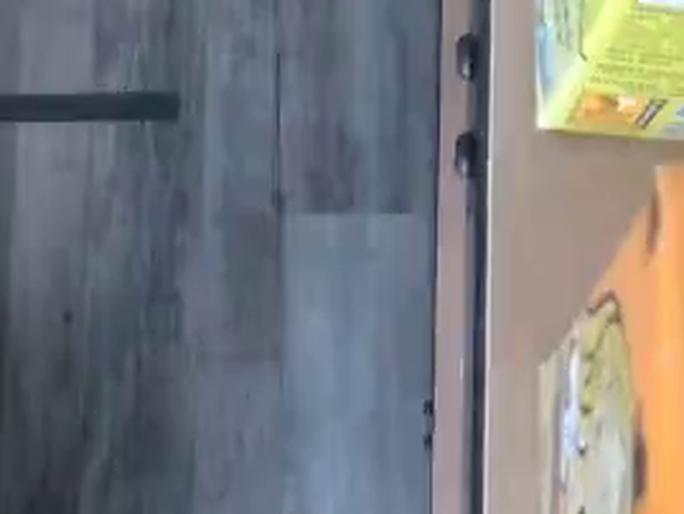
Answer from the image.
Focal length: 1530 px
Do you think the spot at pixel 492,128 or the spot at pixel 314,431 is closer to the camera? The spot at pixel 492,128.
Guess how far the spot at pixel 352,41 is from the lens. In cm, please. 104.2 cm.
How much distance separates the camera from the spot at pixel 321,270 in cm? 101.2 cm.
